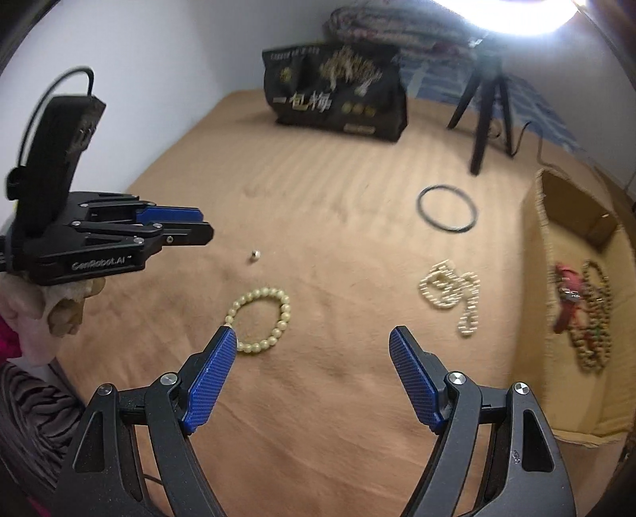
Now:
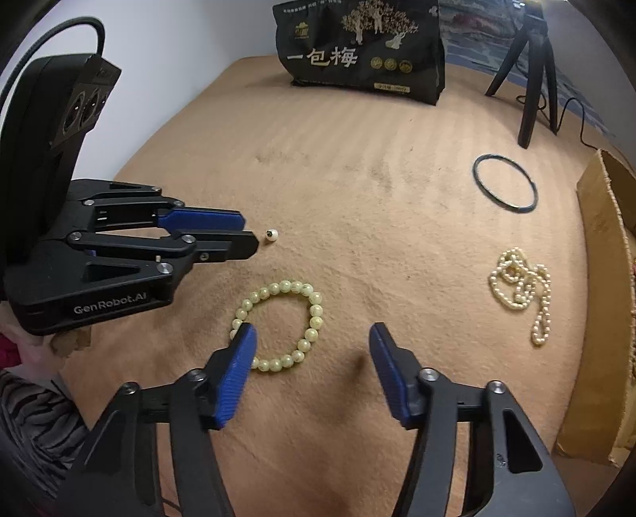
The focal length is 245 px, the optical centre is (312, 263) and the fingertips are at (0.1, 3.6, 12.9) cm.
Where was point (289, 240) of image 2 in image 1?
[268, 259]
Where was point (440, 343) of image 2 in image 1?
[377, 332]
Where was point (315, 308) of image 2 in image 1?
[285, 306]
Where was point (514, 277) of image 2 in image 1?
[443, 283]
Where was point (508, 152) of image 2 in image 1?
[455, 181]
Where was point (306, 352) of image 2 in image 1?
[278, 338]
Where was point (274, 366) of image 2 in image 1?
[255, 348]
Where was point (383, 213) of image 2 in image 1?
[338, 238]
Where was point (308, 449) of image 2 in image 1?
[279, 411]
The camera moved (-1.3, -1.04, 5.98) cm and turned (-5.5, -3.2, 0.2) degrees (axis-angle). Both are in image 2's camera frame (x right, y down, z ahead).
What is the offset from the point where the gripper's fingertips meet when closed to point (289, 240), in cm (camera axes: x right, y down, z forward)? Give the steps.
In image 1: (268, 259)
Lens distortion: small
Without the rotation = (268, 259) rotated by (5.5, 3.2, -0.2) degrees = (282, 236)
Parallax in x = 282 - 289 = -7 px, too small to triangulate
Depth by eye ≈ 17.6 cm
Right of the camera = (x - centre x) * depth / focal length = (289 - 312) * 17.6 / 245 = -1.7 cm
Down from the camera = (y - centre y) * depth / focal length = (240 - 263) * 17.6 / 245 = -1.7 cm
Offset = (right, down, depth) - fingertips = (-1.7, -1.7, 17.6) - (0.1, 3.6, 12.9) = (-1.8, -5.3, 4.7) cm
If I closed now, would that point be between the fingertips? no
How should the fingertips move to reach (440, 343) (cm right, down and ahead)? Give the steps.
In image 1: (377, 332)
Lens distortion: too large to triangulate
Depth by eye ≈ 12.1 cm
Right of the camera ≈ 7.3 cm
Down from the camera ≈ 4.6 cm
Offset = (right, down, depth) - fingertips = (7.3, 4.6, 12.1) - (0.1, 3.6, 12.9) = (7.2, 1.0, -0.8) cm
If I closed now, would that point be between the fingertips? no
